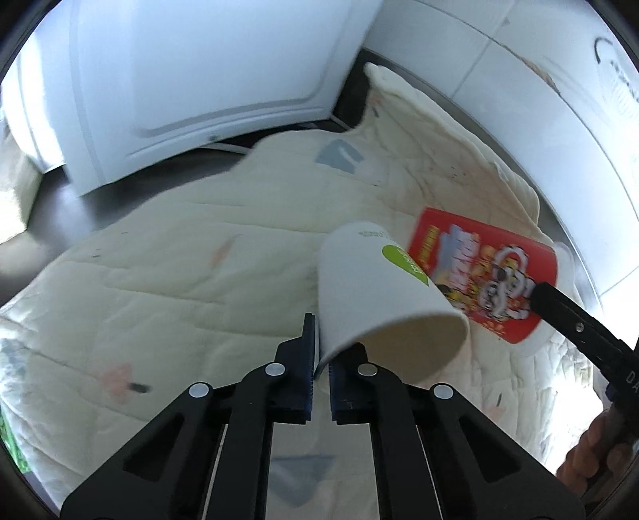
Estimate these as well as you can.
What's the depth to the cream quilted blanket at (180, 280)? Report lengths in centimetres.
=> I'd estimate 13.5 centimetres.
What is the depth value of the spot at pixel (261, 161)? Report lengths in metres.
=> Maybe 0.200 metres.
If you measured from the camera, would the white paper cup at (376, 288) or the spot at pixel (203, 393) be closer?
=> The spot at pixel (203, 393), I think.
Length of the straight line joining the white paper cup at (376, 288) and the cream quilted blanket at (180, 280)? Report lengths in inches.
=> About 4.6 inches.
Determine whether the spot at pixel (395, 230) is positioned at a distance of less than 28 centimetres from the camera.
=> Yes.
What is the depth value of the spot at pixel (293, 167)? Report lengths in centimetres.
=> Depth: 20.6 centimetres.
